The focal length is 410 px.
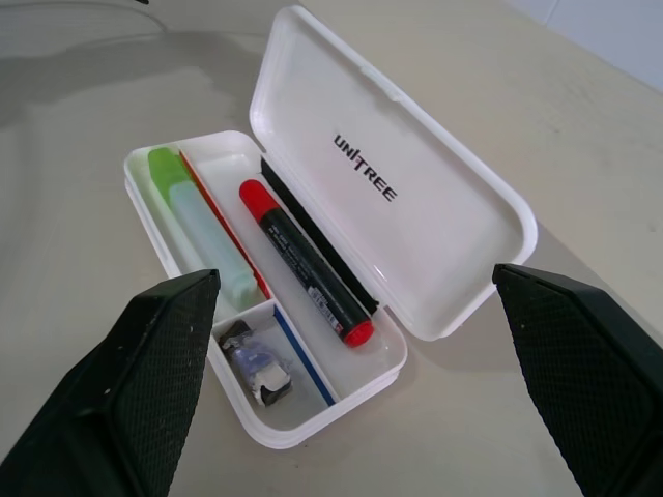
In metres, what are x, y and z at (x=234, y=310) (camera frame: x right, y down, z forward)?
(-0.046, 0.031, 0.205)

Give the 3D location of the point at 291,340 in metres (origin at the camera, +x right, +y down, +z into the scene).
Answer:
(-0.017, 0.044, 0.197)

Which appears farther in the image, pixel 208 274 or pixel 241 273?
pixel 241 273

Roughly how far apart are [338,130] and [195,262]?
0.103 meters

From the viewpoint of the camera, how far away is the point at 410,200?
0.620ft

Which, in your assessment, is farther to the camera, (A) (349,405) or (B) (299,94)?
(B) (299,94)

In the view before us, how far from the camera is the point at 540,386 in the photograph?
0.082 metres

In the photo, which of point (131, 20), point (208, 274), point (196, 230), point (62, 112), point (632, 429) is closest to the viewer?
point (632, 429)

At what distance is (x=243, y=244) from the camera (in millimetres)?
234

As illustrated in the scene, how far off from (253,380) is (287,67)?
0.557 ft

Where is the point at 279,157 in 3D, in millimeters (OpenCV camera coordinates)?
(-29, -57, 256)

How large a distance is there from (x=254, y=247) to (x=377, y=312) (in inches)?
3.11

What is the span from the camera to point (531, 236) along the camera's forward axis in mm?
147

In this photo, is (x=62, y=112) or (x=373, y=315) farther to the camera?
(x=62, y=112)

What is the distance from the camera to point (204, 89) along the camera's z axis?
32.9cm

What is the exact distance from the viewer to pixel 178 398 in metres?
0.076

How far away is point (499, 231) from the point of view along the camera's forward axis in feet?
0.514

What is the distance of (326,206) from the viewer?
0.769 feet

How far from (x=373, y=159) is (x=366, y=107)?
25mm

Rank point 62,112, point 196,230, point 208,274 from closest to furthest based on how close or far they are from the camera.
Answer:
point 208,274 < point 196,230 < point 62,112

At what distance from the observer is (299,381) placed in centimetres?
18.8

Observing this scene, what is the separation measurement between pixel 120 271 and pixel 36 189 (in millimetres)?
83
